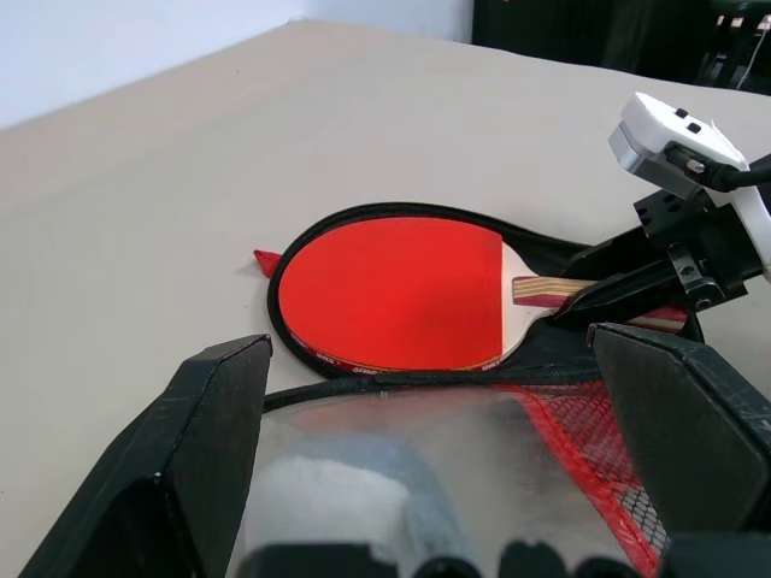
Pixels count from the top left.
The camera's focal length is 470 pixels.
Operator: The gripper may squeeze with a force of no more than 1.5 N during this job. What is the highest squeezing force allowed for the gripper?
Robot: The highest squeezing force allowed is 1.5 N.
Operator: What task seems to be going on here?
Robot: A robot seems to be putting a table tennis paddle into its case or taking it out.
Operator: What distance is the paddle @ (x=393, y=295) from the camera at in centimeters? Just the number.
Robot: 29.8
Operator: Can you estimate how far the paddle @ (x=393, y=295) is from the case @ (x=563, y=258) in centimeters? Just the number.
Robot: 12.4
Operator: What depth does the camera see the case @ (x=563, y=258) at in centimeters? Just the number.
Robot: 32.5
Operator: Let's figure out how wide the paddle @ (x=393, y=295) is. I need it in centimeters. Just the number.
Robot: 18.2
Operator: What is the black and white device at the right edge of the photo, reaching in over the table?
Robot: It is another robot gripper with a white camera-like part mounted on it.
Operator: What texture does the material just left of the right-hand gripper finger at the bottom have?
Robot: It is an open mesh, like netting.
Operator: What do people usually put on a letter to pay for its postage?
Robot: A stamp
